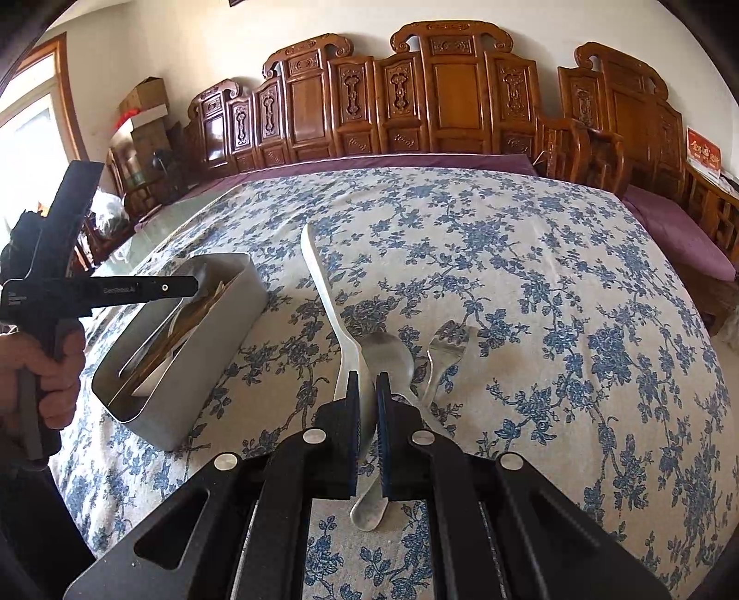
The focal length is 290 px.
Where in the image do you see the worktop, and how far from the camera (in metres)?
(554, 277), 0.256 metres

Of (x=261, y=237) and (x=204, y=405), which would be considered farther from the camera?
(x=261, y=237)

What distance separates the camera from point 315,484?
2.53 inches

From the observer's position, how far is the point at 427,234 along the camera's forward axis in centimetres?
34.6

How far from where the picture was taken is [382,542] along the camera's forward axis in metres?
0.125

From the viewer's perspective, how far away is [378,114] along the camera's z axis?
1.033 meters

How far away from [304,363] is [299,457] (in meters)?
0.167

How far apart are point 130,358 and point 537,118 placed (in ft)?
4.371

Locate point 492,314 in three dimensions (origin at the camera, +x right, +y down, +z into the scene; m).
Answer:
(0.110, 0.003, 0.236)

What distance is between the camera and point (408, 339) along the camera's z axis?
0.233m

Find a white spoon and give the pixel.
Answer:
(324, 282)

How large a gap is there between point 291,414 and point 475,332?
0.161 meters

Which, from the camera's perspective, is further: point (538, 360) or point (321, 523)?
point (538, 360)

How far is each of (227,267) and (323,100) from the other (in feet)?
4.020

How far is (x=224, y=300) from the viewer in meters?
0.228

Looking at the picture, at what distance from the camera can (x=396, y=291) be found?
277 mm

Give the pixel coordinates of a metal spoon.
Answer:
[386,353]

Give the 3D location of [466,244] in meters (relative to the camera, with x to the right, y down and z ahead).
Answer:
(0.118, -0.080, 0.320)

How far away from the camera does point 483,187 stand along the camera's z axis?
0.443 m
